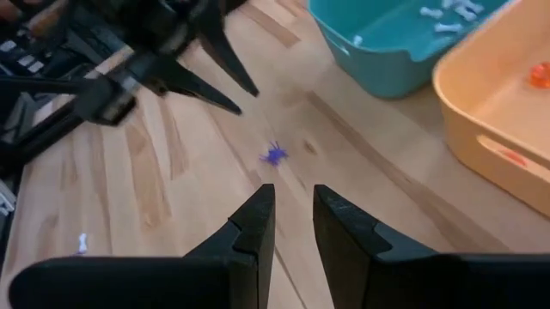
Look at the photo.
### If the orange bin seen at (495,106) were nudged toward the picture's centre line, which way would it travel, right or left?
left

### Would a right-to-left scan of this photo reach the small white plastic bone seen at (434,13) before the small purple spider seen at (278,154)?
yes

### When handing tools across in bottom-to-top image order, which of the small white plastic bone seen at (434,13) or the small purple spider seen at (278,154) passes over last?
the small white plastic bone

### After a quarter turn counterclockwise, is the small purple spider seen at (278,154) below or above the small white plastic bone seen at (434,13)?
below

